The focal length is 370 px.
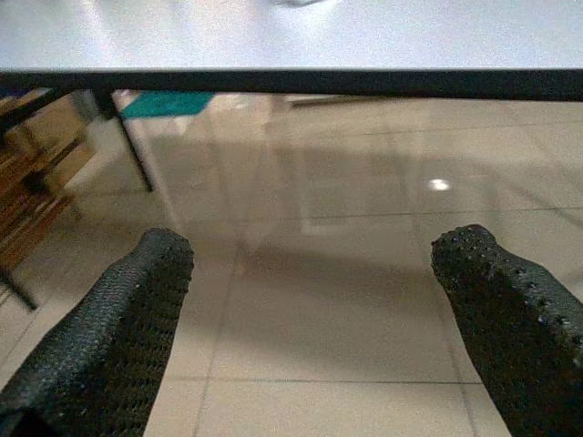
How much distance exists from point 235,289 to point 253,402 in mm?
277

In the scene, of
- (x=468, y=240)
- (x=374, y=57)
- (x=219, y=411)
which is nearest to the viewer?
(x=468, y=240)

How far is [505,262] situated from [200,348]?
850 mm

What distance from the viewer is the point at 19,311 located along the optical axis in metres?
0.967

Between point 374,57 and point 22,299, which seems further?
point 22,299

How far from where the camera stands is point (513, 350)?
68mm

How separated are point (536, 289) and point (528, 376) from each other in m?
0.019

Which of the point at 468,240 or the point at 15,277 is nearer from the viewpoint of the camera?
the point at 468,240

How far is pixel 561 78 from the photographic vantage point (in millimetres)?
215

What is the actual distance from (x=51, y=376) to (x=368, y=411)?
74.7cm

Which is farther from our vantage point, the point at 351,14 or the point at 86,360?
the point at 351,14

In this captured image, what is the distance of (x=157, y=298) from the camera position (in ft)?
0.235

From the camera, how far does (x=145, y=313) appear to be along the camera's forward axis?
0.218ft

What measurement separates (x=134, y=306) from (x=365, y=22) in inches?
13.40

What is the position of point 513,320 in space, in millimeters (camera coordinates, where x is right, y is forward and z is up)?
(40, 67, -19)

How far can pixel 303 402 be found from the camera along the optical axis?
2.359 feet

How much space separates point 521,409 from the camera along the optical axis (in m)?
0.073

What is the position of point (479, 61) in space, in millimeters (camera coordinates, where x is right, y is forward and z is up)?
(118, 231, 96)

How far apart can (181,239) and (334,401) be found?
2.365ft

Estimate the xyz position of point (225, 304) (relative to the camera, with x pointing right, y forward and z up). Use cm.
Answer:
(-16.1, 89.9, -22.0)

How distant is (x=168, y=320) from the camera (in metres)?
0.079

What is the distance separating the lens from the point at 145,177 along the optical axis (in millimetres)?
1231

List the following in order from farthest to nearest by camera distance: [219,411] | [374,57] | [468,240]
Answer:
[219,411], [374,57], [468,240]
